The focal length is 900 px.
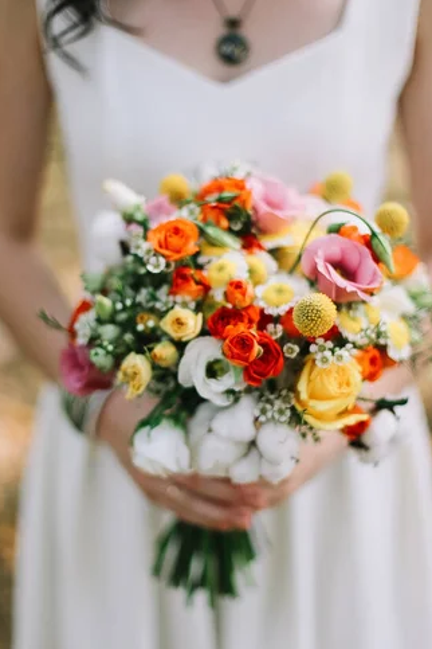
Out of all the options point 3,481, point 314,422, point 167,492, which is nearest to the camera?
point 314,422

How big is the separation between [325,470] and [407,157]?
514mm

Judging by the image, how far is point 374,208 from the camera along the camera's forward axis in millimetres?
1448

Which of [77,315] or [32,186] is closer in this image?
[77,315]

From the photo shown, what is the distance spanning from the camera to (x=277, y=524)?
1464 millimetres

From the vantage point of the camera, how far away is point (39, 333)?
1365mm

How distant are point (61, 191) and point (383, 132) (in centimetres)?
377

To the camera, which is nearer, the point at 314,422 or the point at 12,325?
the point at 314,422

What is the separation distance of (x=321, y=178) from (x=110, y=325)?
1.57 feet

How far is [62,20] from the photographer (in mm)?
1281

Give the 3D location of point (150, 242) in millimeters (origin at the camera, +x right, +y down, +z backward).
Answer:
(-71, -90, -992)

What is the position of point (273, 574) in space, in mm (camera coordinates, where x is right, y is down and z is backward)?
(93, 408, -1476)

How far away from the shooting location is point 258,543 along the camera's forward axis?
4.58 ft

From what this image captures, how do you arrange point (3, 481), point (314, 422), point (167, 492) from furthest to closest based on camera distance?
point (3, 481) → point (167, 492) → point (314, 422)

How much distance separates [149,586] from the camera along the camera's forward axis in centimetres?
148

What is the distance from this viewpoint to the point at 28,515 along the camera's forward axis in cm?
164

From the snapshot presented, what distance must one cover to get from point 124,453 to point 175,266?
1.10 ft

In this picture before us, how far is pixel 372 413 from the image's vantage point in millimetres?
1076

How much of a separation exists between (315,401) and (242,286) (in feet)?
0.46

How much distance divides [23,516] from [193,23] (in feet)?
3.08

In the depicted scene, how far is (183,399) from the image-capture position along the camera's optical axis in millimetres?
1045

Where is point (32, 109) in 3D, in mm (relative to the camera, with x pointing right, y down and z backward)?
(-270, -316, -1330)

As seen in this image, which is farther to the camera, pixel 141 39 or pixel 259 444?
pixel 141 39
